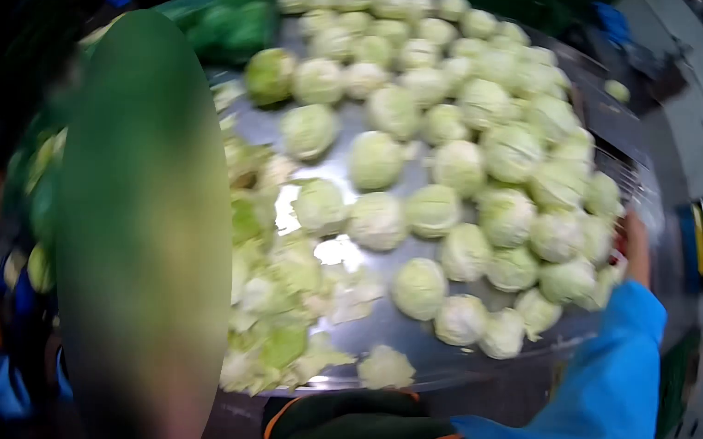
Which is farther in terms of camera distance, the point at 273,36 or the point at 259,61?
the point at 273,36

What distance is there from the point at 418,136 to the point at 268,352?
1.720ft

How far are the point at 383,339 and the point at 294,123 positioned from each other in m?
0.437

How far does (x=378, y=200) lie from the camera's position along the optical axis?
0.480m

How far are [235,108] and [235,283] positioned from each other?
1.284ft

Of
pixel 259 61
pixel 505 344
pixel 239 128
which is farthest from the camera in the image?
pixel 239 128

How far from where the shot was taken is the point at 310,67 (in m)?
0.510

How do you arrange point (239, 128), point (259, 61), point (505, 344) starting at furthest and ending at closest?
point (239, 128)
point (259, 61)
point (505, 344)

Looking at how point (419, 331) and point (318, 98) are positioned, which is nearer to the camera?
point (419, 331)

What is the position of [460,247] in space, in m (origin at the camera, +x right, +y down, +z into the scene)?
(0.192, 0.050, 0.474)

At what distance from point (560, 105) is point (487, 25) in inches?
14.09

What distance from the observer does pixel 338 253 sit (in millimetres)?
551

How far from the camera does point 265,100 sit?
54.4cm

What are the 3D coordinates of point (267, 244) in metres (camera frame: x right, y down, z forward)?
(-0.147, 0.042, 0.484)

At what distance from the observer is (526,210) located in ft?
1.358

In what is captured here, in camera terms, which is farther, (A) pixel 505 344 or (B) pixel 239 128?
(B) pixel 239 128

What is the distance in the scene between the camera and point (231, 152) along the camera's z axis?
1.516 feet

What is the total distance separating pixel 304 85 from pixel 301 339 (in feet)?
1.605

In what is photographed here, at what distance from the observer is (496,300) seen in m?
0.568

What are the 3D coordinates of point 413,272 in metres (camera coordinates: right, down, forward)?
(0.101, 0.088, 0.460)

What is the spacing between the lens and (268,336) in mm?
474

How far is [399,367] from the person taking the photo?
1.556 ft

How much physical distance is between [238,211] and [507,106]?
1.728ft
